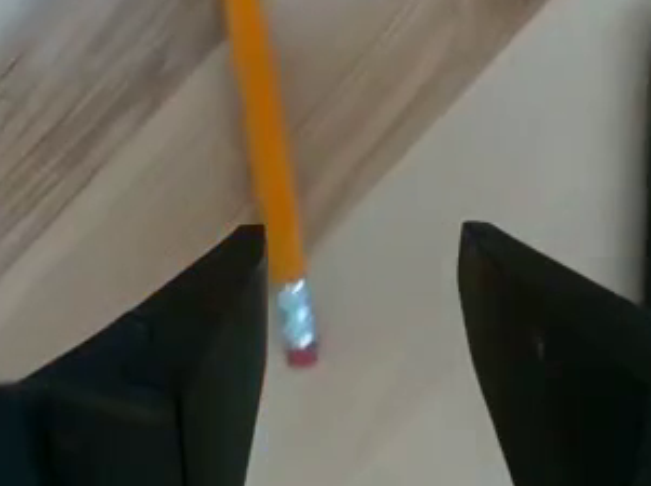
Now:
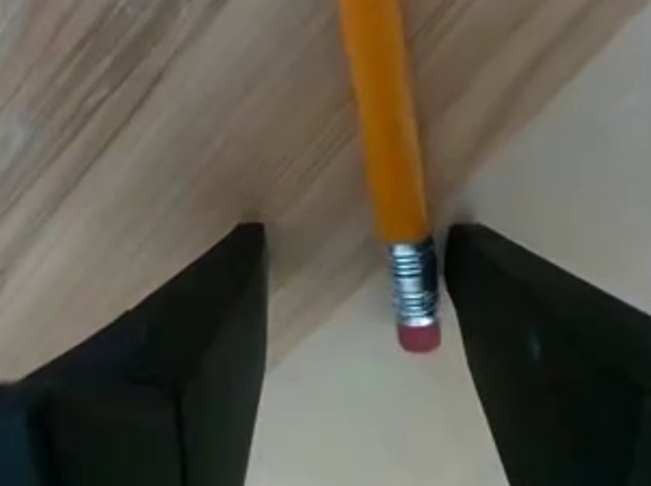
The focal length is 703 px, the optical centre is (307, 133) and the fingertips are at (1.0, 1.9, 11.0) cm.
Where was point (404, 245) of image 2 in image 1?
[290, 282]
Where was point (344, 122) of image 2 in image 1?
[239, 195]
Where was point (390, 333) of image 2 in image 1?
[279, 352]
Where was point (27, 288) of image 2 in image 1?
out of view
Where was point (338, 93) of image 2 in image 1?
[233, 177]
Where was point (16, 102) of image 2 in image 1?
out of view
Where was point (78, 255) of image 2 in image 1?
[21, 310]
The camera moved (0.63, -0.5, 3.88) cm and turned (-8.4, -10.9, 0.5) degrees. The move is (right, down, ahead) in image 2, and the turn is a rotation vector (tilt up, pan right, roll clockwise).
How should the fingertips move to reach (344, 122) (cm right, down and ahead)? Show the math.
Match in image 1: (239, 195)
Lens distortion: small, but the point shifts too little to triangulate reliably
Estimated depth ≈ 9.2 cm
Right of the camera = (x - centre x) × depth / focal length = (344 - 307) × 9.2 / 703 = 0.5 cm
Down from the camera = (y - centre y) × depth / focal length = (122 - 133) × 9.2 / 703 = -0.1 cm
Offset = (right, down, depth) - fingertips = (0.5, -0.1, 9.2) - (1.0, 1.9, 11.0) = (-0.5, -2.0, -1.8) cm
Between the fingers? no
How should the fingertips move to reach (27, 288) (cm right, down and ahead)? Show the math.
Match in image 1: out of view, so can't triangulate
Estimated depth ≈ 10.5 cm
Right of the camera = (x - centre x) × depth / focal length = (27 - 307) × 10.5 / 703 = -4.2 cm
Down from the camera = (y - centre y) × depth / focal length = (288 - 133) × 10.5 / 703 = 2.3 cm
Offset = (right, down, depth) - fingertips = (-4.2, 2.3, 10.5) - (1.0, 1.9, 11.0) = (-5.2, 0.4, -0.5) cm
Between the fingers? no
